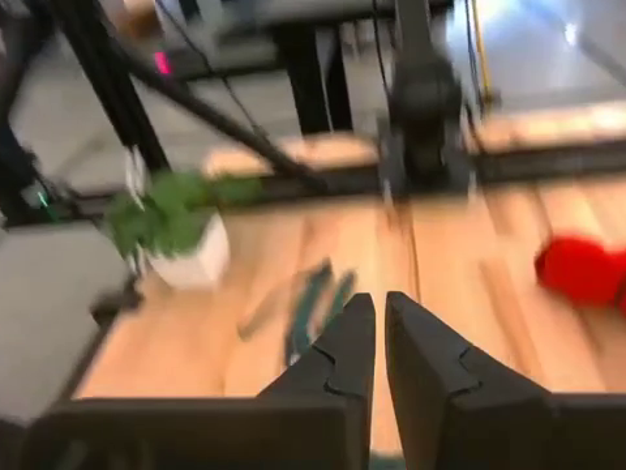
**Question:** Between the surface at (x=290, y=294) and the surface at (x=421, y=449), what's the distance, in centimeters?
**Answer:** 38.7

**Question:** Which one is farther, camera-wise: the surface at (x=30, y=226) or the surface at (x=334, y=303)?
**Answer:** surface at (x=30, y=226)

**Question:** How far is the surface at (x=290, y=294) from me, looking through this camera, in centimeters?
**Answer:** 45.9

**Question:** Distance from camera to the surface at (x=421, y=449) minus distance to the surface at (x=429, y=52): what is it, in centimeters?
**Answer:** -40.7

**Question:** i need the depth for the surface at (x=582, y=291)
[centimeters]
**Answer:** 35.7

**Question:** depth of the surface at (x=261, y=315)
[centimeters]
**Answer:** 44.4

